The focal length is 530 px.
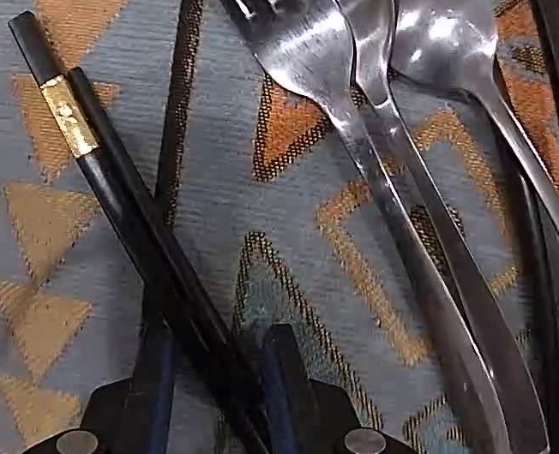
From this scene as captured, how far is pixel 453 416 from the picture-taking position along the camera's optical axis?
0.13 meters

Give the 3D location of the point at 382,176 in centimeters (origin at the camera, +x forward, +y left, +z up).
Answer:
(12.5, -2.5, 1.2)

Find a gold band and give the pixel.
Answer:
(66, 112)

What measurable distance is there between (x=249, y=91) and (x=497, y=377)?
9.8 centimetres

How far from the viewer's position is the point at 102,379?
0.13m

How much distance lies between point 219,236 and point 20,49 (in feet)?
0.24

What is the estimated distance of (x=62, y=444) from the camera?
0.247 feet

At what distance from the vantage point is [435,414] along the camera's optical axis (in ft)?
0.43

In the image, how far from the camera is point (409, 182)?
12.4 centimetres

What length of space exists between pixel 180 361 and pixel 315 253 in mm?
43

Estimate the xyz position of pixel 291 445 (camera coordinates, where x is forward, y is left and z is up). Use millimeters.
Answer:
(85, -3, -37)

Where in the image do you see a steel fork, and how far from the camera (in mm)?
(288,31), 117 mm

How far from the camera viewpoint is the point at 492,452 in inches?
5.21

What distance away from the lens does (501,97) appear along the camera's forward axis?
0.382ft

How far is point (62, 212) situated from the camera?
4.94 inches

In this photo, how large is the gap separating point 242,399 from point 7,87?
0.10 m
